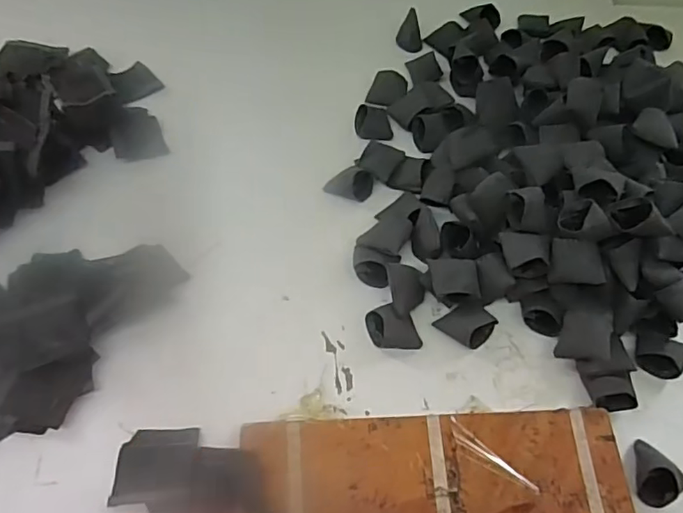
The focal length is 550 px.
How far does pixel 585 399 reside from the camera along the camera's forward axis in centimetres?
42.5

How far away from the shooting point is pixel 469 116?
56.2 centimetres

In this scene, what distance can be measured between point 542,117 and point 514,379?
9.81 inches

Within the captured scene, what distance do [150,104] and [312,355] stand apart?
1.024 feet

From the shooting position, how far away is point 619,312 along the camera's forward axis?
442mm

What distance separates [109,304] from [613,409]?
39.9cm

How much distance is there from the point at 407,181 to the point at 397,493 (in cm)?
26.6

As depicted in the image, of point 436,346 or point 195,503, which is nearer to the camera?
point 195,503

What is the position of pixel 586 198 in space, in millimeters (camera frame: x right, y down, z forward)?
(199, -47, 439)

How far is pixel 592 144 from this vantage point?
1.617 feet

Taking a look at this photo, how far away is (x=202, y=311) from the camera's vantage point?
0.455m

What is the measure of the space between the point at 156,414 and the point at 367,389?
0.156 m

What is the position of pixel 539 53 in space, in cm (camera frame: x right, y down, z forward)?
(21.6, -22.1, 58.5)

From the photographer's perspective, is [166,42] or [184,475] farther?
[166,42]

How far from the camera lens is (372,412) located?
426 millimetres

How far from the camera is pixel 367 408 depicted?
42.7cm

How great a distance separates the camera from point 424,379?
0.437 meters

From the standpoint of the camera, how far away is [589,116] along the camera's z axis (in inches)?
19.59

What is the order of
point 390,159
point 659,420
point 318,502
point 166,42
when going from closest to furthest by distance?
point 318,502 → point 659,420 → point 390,159 → point 166,42

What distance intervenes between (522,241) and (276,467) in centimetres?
25.1

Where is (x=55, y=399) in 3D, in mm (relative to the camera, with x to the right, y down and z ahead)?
(-202, 101, 407)

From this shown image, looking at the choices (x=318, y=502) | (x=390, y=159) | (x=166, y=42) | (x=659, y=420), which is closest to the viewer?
(x=318, y=502)
